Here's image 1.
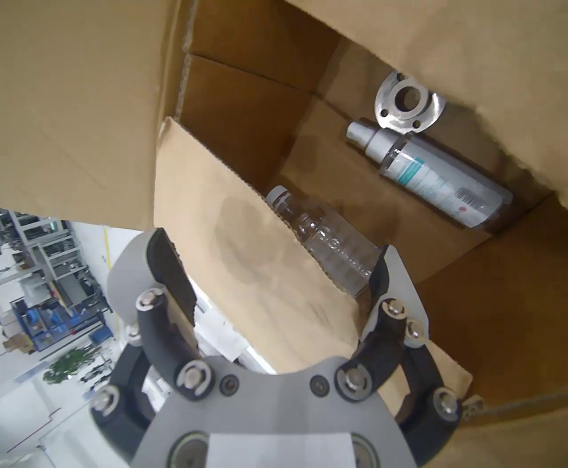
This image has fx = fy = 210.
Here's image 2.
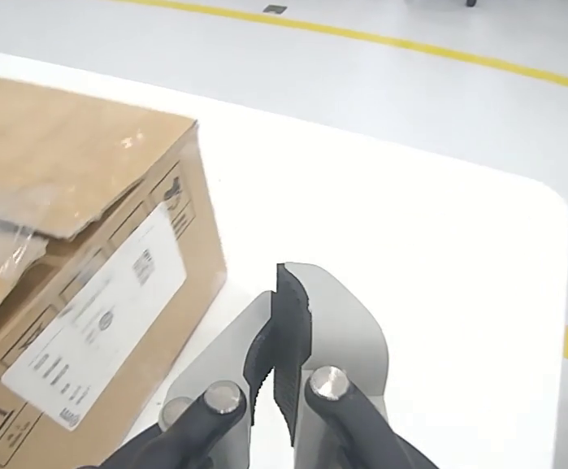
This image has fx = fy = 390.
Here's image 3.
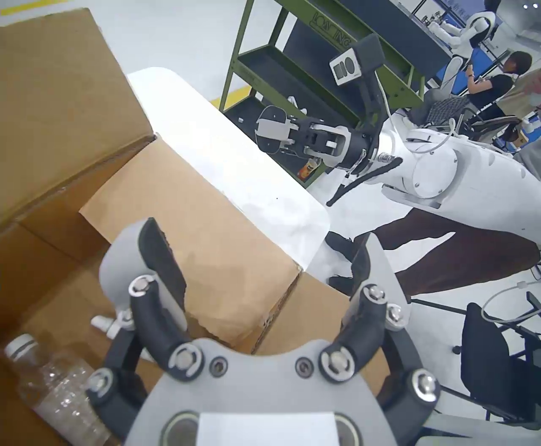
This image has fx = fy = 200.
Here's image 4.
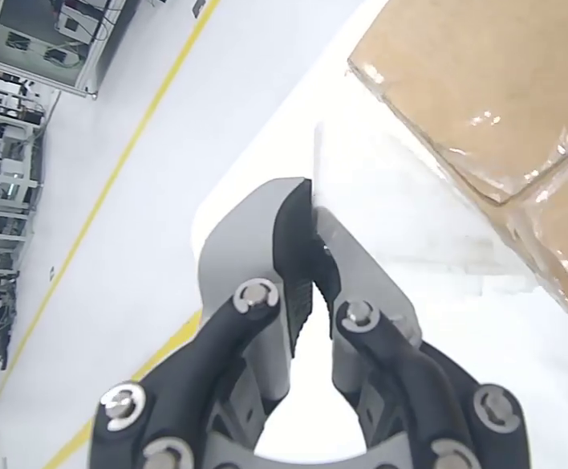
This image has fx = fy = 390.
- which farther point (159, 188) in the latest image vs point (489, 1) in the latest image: Point (159, 188) in the latest image
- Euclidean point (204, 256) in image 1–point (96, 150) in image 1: 10.7 centimetres
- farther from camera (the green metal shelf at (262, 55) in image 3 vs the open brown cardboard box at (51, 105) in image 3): The green metal shelf
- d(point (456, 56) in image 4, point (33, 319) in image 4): 438.5 centimetres
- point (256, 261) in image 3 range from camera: 22.6 centimetres
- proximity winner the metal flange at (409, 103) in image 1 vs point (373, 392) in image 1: Point (373, 392) in image 1
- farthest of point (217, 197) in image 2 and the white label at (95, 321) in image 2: Point (217, 197) in image 2
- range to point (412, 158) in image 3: 27.0 centimetres
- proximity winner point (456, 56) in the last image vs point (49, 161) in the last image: Point (456, 56) in the last image
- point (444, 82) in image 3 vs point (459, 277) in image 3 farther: Point (444, 82) in image 3
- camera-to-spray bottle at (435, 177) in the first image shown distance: 16.6 centimetres
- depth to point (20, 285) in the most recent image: 433.6 centimetres
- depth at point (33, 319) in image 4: 370.7 centimetres
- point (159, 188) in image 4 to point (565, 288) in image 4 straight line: 219.4 centimetres
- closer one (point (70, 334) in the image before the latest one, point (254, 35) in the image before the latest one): Point (70, 334) in the image before the latest one
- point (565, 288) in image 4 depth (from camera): 11.9 centimetres
